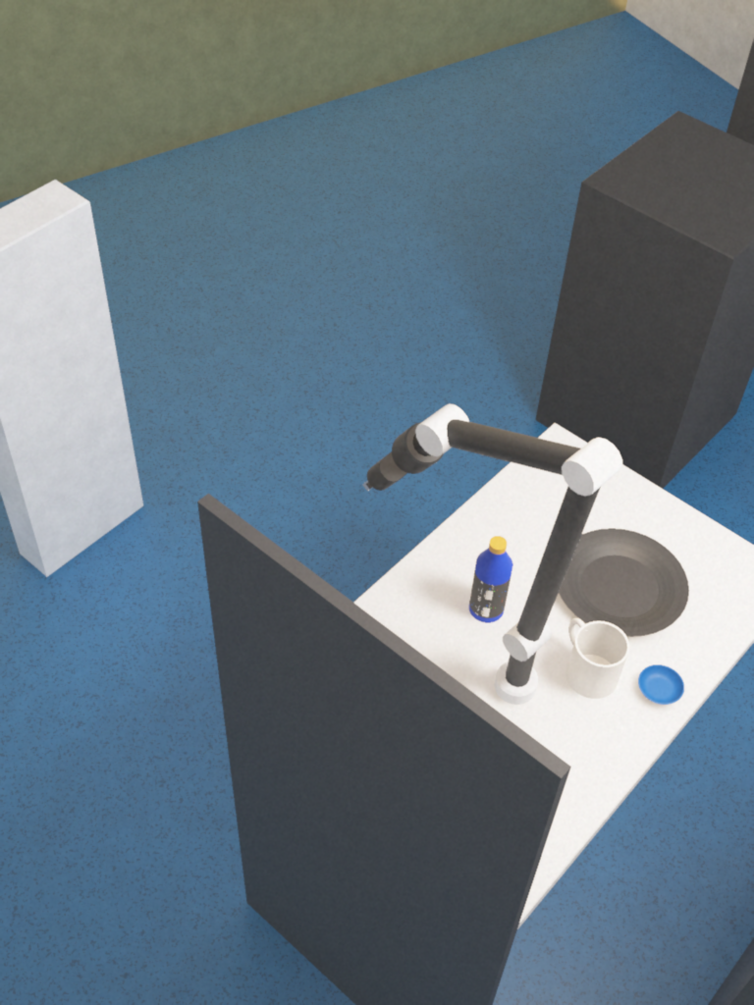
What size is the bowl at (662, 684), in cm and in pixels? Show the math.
Real size ≈ 7.7 cm
Endpoints: (638, 684), (683, 684)
Size in the image = 683 − 638 = 45 px
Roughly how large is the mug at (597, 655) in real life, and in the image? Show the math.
Real size ≈ 13.2 cm
Endpoints: (595, 698), (599, 621)
Size in the image = √((599 − 595)² + (698 − 621)²) = 77 px
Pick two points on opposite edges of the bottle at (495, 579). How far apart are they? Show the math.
Real size ≈ 6.3 cm
Endpoints: (473, 576), (510, 582)
Size in the image = √((510 − 473)² + (582 − 576)²) = 37 px
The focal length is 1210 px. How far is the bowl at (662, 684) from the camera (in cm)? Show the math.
Depth = focal length × real size ÷ size in the image = 1210 × 7.7 ÷ 45 = 207.0 cm
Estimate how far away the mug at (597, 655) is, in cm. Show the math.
Depth = focal length × real size ÷ size in the image = 1210 × 13.2 ÷ 77 = 207.4 cm
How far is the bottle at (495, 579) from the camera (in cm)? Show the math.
Depth = focal length × real size ÷ size in the image = 1210 × 6.3 ÷ 37 = 206.0 cm
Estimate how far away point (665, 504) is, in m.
2.34
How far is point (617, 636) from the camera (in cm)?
203.9
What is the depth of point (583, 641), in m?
2.07
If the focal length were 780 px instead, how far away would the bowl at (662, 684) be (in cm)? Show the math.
Depth = focal length × real size ÷ size in the image = 780 × 7.7 ÷ 45 = 133.5 cm
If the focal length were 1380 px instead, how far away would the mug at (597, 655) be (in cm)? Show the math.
Depth = focal length × real size ÷ size in the image = 1380 × 13.2 ÷ 77 = 236.6 cm
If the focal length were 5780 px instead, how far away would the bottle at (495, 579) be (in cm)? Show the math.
Depth = focal length × real size ÷ size in the image = 5780 × 6.3 ÷ 37 = 984.2 cm
